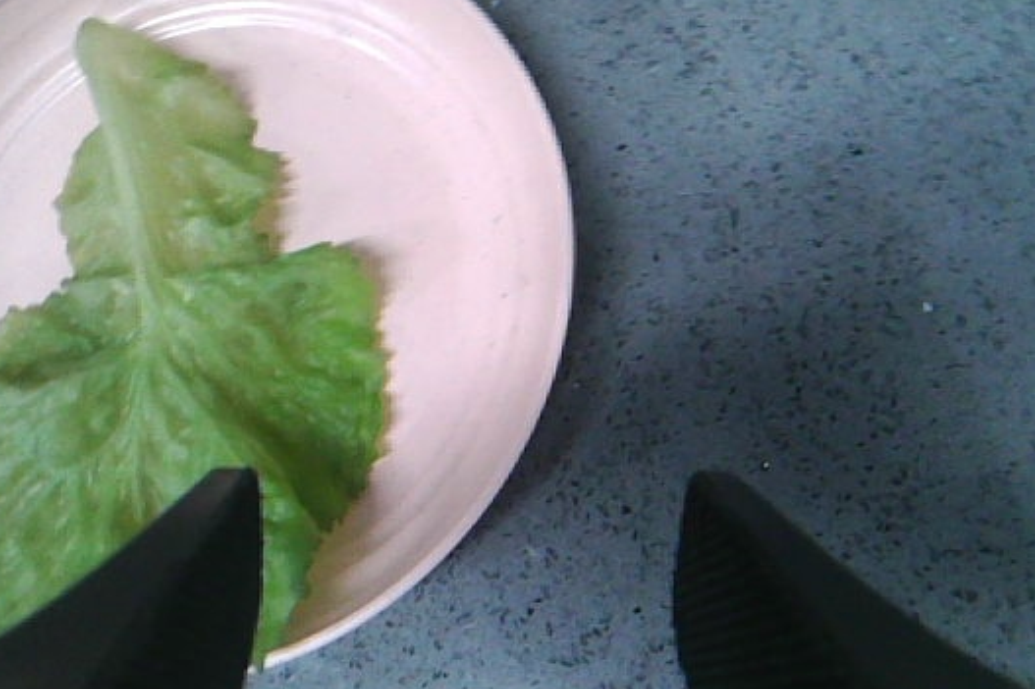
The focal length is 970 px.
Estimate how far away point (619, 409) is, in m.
0.247
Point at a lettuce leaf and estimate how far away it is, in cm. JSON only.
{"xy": [191, 350], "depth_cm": 24.5}
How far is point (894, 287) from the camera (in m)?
0.247
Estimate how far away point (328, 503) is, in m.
0.235
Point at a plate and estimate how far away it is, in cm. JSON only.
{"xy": [401, 108], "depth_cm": 26.6}
